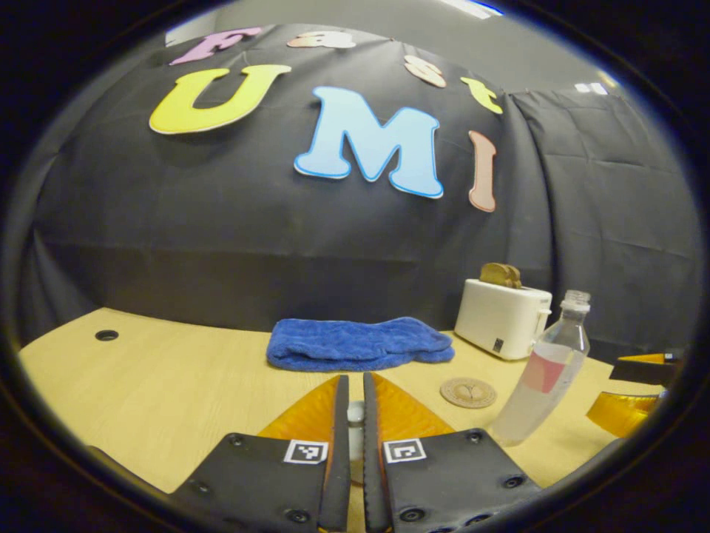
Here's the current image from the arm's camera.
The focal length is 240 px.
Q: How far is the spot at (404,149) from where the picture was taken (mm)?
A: 539
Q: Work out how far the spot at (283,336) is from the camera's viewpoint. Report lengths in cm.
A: 41.2
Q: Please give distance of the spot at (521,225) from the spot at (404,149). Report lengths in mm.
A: 493
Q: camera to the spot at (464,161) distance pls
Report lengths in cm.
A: 59.7
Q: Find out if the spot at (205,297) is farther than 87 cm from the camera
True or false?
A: False
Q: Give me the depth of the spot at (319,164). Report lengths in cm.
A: 48.0
